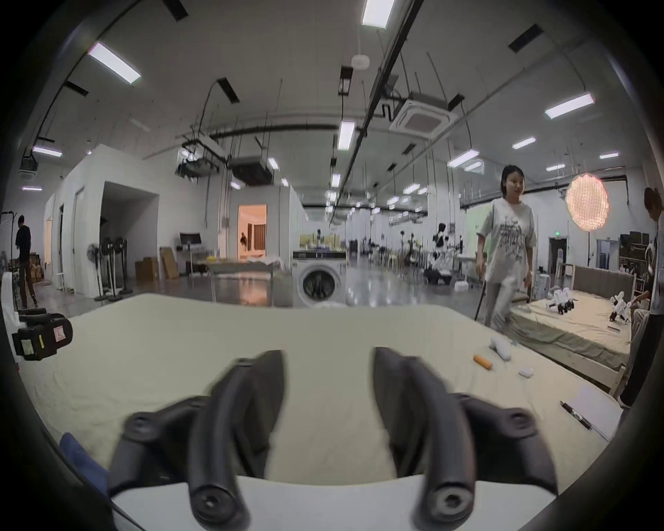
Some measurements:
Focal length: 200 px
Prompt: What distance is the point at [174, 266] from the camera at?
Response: 441.0 centimeters.

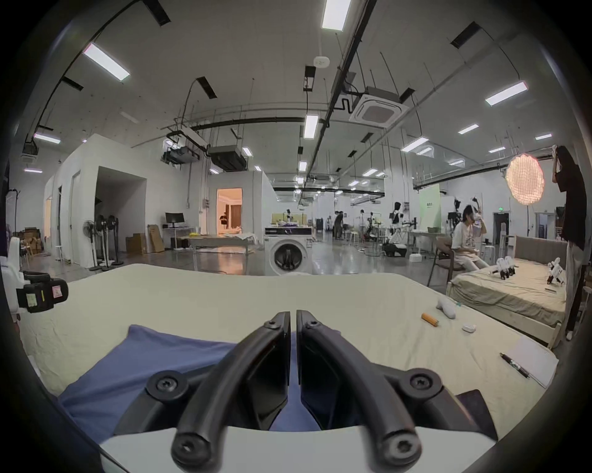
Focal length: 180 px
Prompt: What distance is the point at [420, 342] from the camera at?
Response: 34.8 centimeters.

